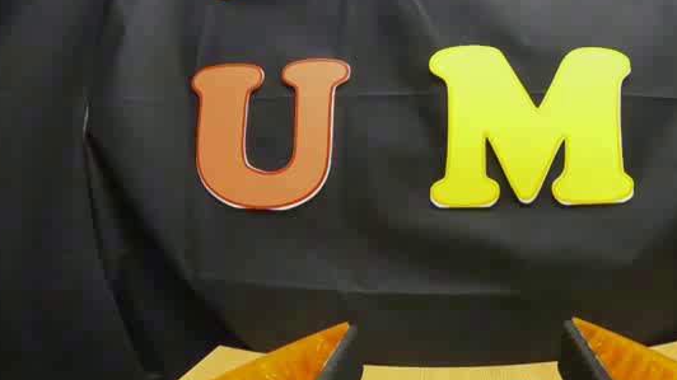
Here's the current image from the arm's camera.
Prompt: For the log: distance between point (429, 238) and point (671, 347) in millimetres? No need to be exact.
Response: 508 mm

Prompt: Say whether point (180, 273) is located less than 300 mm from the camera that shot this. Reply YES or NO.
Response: NO

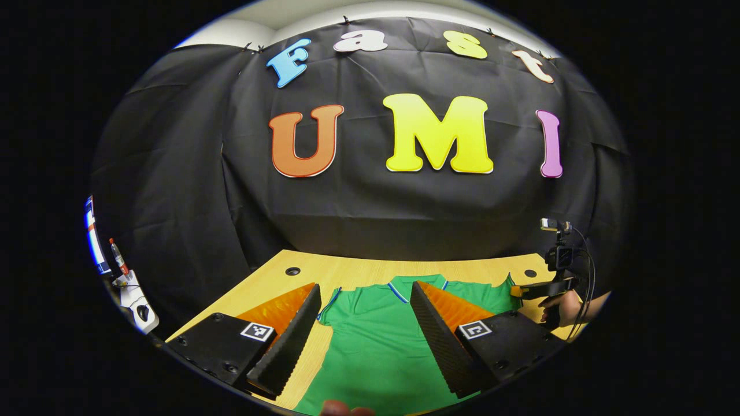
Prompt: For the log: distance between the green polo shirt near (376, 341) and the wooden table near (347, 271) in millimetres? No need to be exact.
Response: 298 mm

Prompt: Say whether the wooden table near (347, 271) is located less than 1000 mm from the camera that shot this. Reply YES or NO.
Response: YES

